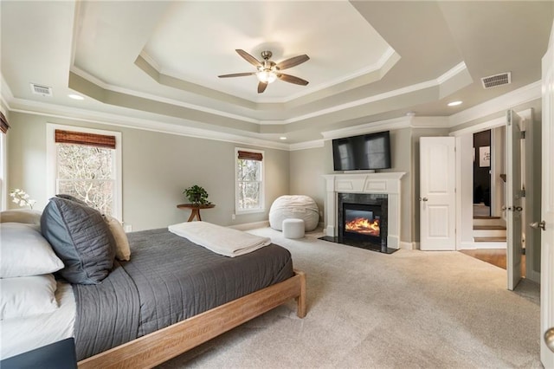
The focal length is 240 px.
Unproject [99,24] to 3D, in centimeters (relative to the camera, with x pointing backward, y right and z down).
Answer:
(-219, -162, -146)

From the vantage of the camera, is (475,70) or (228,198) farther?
(228,198)

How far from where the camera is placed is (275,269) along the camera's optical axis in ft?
6.63

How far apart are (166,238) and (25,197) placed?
8.08 feet

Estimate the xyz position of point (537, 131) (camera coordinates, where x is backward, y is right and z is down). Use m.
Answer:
(-2.96, 3.23, -0.66)

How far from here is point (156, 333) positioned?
1341mm

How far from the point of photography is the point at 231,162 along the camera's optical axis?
5.86 meters

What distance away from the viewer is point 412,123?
14.3 feet

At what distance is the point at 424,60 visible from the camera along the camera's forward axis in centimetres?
284

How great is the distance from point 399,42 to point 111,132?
4.51m

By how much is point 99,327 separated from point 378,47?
3560 mm

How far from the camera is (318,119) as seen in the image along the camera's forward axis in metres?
4.95

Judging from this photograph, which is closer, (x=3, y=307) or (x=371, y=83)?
(x=3, y=307)

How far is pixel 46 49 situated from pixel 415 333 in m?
4.00

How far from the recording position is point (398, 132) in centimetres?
454

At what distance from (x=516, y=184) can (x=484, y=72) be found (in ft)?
4.41

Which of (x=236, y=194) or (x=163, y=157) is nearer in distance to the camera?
(x=163, y=157)

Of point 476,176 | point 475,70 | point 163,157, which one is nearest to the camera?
point 475,70

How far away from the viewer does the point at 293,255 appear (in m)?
3.99

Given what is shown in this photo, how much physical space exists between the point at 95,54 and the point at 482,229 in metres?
6.94

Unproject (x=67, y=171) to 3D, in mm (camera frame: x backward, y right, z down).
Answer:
(-3832, -3343, -201)

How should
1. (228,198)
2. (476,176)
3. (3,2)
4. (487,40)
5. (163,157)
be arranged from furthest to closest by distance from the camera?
(476,176) → (228,198) → (163,157) → (487,40) → (3,2)

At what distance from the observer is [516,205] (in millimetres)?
2750
